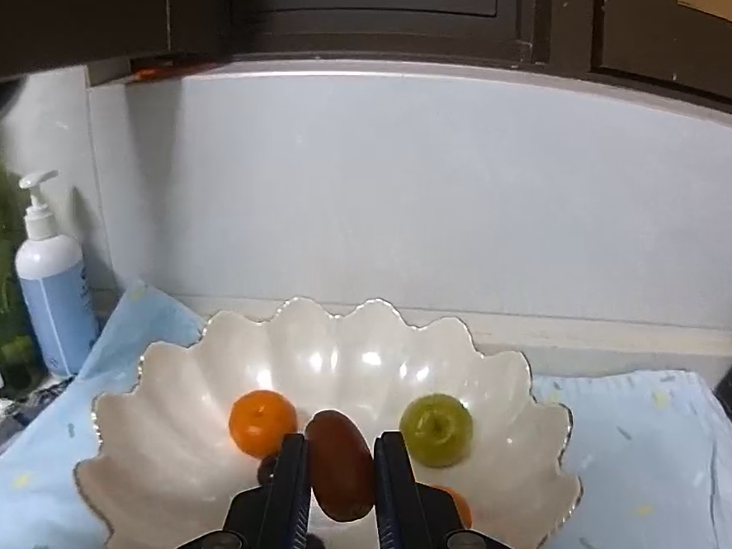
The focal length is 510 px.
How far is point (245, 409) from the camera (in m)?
0.33
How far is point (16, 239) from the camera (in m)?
0.36
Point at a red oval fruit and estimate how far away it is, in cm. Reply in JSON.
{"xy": [341, 466], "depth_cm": 11.9}
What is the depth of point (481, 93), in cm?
32.6
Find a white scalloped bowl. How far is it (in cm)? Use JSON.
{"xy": [167, 473], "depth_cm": 29.8}
